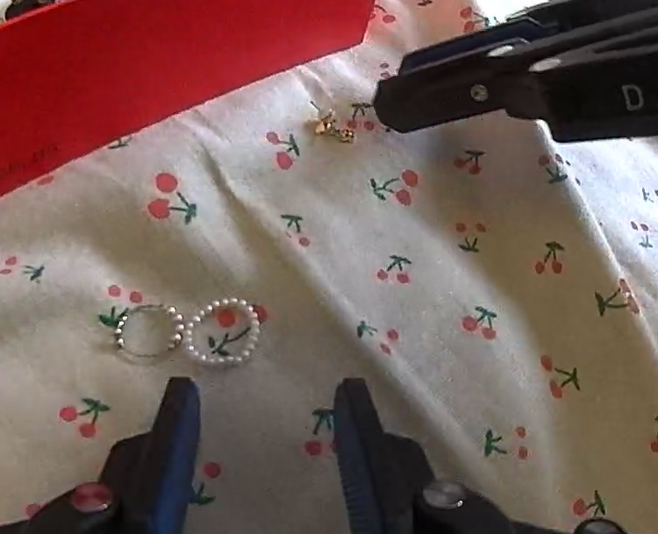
The 3D distance between the spot at <222, 437> and the spot at <595, 195> comes to 16 cm.
Seen from the camera, the spot at <391, 316> lies at a depth of 15 cm.
Judging by eye, the spot at <634, 403> is 14 cm from the camera.
Of the spot at <257, 128> and the spot at <222, 3>, the lower depth value goes to the spot at <222, 3>.
Seen from the camera, the spot at <595, 195> lies at a depth of 19 cm.
The spot at <222, 437> appears at a camera distance of 13 cm.
